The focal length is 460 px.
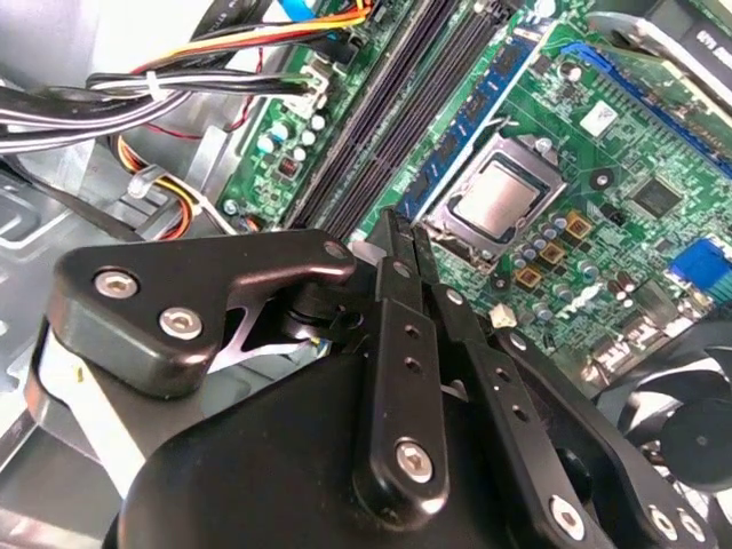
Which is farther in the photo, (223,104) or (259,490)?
(223,104)

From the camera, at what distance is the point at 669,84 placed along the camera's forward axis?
0.144 meters

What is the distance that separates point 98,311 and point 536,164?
0.202 meters

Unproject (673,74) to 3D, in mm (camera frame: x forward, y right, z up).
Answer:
(132, 91, 58)

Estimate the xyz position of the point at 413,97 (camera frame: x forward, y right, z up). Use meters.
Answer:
(0.207, 0.022, 0.079)

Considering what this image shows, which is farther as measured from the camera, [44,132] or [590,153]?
[590,153]

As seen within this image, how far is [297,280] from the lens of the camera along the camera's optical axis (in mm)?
107

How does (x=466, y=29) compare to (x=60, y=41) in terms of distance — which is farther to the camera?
(x=60, y=41)

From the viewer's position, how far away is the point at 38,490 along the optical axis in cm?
19.6

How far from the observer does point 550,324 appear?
0.275 meters

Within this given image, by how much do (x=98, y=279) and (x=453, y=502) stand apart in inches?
2.66

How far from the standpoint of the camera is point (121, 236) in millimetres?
182

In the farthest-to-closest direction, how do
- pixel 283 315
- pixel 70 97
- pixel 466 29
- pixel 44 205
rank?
pixel 44 205 > pixel 466 29 > pixel 70 97 > pixel 283 315

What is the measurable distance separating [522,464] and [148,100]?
17.0 centimetres

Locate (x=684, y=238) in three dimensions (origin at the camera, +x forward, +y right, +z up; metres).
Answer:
(0.240, 0.171, 0.017)

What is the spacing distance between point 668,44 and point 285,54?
5.82 inches

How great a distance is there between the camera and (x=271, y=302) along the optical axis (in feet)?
0.371

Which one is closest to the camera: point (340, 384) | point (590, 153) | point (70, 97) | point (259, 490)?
point (259, 490)

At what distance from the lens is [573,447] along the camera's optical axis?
10.1 cm

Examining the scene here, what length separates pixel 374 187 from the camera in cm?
23.0

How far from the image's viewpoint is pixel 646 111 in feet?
0.678

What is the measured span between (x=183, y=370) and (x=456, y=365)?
5.9cm
